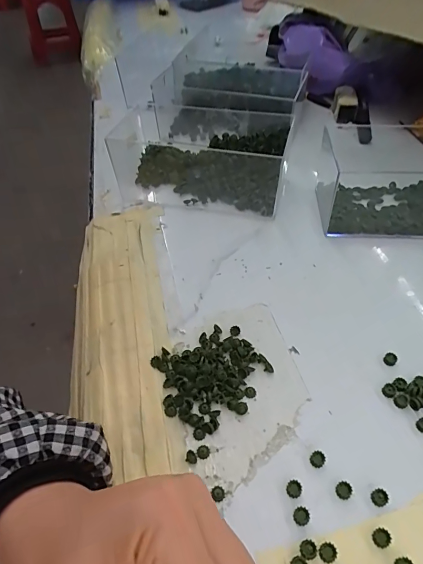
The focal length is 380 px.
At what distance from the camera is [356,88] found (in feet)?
1.78

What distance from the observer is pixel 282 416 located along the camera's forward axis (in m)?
0.25

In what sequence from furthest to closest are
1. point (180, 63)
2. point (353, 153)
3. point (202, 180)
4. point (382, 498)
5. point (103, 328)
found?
point (180, 63)
point (353, 153)
point (202, 180)
point (103, 328)
point (382, 498)

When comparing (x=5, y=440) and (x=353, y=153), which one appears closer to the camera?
(x=5, y=440)

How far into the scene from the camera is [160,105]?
542 millimetres

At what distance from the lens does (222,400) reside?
259mm

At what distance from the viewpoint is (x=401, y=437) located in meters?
0.24

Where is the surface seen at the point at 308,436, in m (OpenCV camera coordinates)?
(0.062, 0.099, 0.245)

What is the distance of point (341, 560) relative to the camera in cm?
20.1

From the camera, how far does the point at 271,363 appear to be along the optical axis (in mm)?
280

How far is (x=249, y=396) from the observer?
265mm

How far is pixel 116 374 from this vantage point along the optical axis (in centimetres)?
27.2

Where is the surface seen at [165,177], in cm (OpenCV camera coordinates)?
(-5.2, -11.9, 43.4)

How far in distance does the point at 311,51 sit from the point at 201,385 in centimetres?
47.6

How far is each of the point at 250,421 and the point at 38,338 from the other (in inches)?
45.44

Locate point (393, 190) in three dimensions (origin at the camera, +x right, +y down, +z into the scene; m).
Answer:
(0.197, -0.100, 0.414)

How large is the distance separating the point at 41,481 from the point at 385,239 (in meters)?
0.33

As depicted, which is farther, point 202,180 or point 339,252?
point 202,180

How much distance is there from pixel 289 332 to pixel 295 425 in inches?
2.91

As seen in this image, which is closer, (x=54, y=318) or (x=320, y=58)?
(x=320, y=58)

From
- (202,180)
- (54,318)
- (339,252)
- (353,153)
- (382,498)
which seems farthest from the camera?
(54,318)

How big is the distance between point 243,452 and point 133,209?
0.27m

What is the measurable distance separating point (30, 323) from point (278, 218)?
1.07 meters
